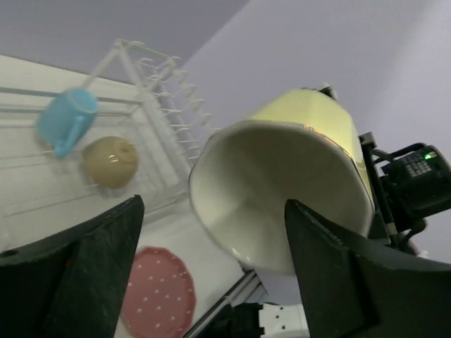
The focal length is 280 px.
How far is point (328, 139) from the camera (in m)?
0.116
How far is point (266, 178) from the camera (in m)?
0.168
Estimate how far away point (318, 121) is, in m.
0.125
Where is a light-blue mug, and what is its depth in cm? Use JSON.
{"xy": [69, 115], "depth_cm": 48.3}
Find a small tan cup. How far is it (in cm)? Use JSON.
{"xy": [110, 158], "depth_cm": 55.0}
